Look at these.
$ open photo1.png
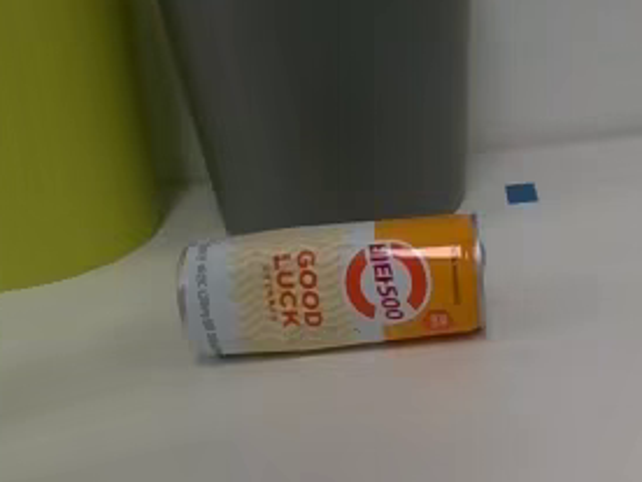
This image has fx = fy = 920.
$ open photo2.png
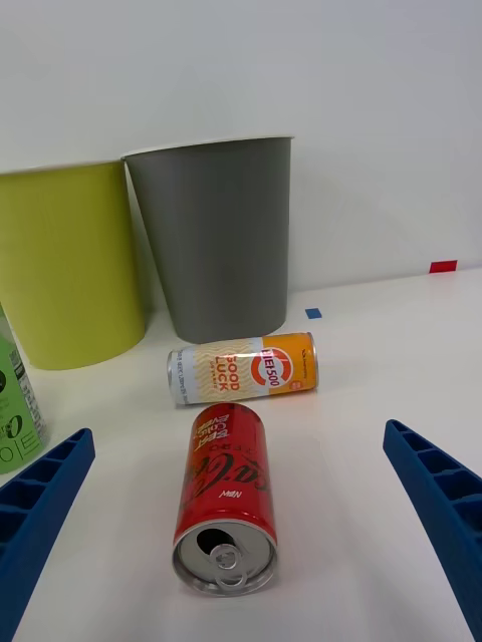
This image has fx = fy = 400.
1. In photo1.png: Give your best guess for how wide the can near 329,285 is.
54 mm
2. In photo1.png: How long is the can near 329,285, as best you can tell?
130 mm
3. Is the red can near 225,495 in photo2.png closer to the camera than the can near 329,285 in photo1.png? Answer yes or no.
Yes
